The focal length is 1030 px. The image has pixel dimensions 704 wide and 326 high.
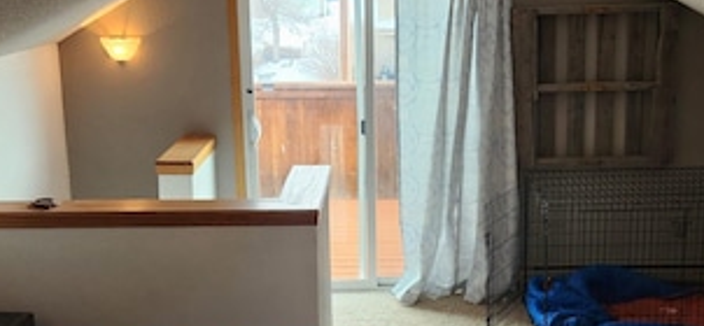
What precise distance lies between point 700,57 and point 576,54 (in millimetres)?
652

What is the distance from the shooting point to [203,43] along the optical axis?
558cm

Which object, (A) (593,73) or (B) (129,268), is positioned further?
(A) (593,73)

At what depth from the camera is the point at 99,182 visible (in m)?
5.79

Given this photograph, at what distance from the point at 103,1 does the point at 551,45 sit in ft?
7.87

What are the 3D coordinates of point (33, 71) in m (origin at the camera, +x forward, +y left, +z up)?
(5.15, 1.60, 0.46)

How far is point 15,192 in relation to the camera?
15.8ft

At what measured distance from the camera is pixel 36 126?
5.18m

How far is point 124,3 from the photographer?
5535 mm

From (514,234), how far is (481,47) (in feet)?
3.42

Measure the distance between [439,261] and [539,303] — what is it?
672mm

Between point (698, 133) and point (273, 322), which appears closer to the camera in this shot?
point (273, 322)

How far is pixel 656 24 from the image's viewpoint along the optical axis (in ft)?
18.1

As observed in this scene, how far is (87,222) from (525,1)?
2737 mm

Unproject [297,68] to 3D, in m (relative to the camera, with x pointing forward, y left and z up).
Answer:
(5.68, 0.30, 0.52)

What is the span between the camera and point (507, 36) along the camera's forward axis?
17.9ft

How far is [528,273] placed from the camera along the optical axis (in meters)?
5.81

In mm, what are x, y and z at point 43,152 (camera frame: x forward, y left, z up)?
(5295, 1605, 54)

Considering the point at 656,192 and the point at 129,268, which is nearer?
the point at 129,268

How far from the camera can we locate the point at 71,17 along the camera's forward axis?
177 inches

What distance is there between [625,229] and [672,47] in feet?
3.39
